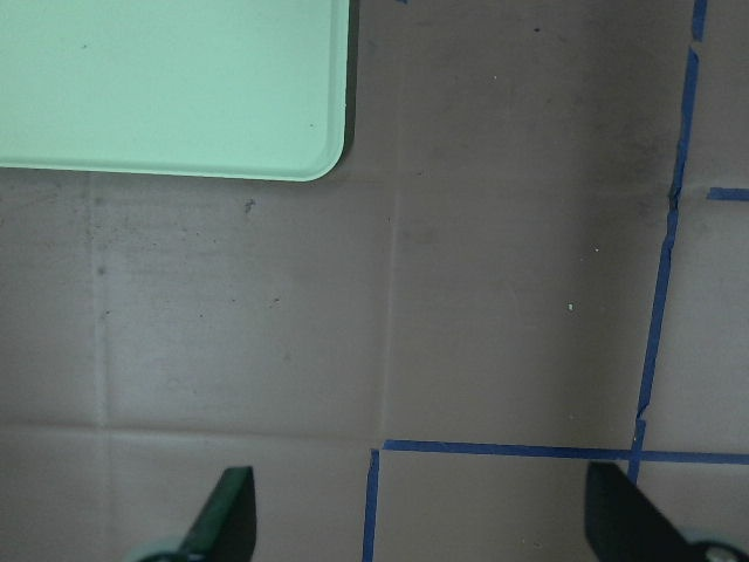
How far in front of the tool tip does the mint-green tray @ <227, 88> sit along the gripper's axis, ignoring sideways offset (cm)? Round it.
Approximately 29 centimeters.
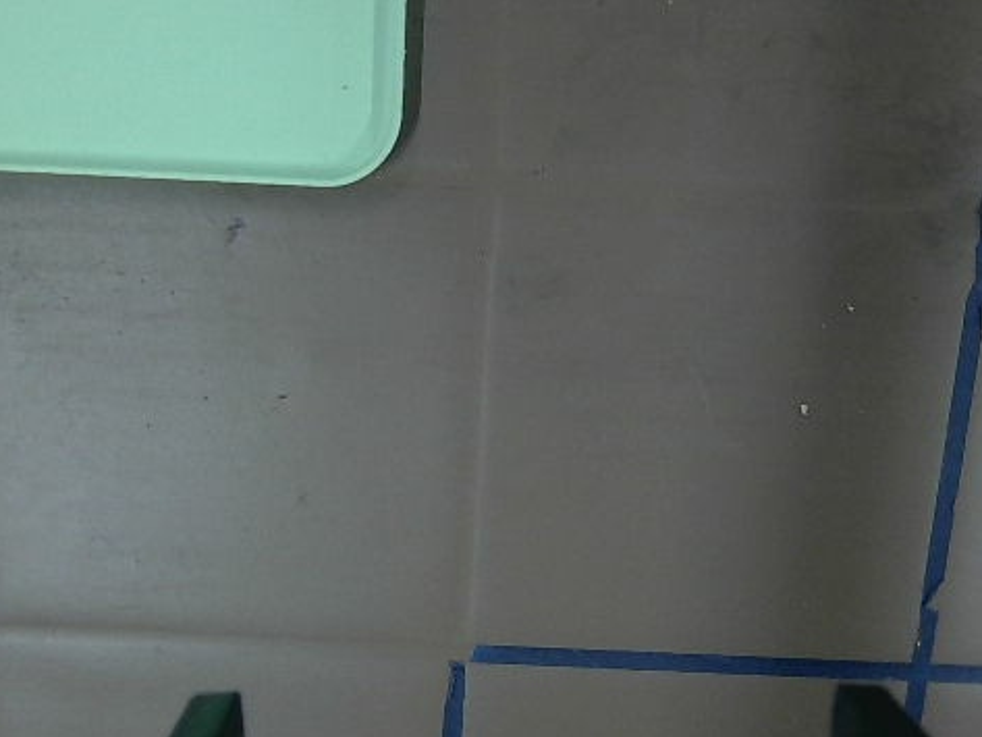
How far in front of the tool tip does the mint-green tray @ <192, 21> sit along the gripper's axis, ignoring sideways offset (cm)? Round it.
Approximately 29 centimeters.
